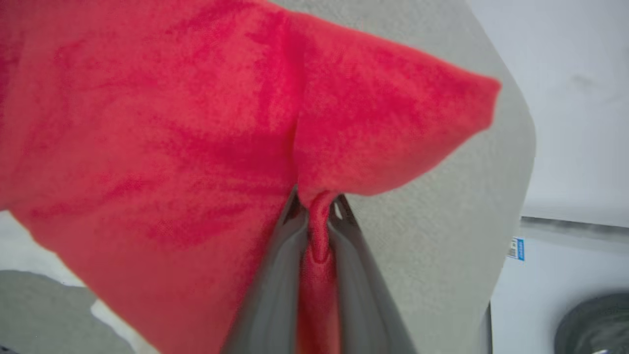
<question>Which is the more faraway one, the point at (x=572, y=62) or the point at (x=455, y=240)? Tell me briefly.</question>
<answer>It's the point at (x=572, y=62).</answer>
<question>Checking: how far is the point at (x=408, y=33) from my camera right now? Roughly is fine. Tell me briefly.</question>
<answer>It's 21 centimeters away.</answer>
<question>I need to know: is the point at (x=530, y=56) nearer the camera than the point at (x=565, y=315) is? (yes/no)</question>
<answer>Yes.</answer>
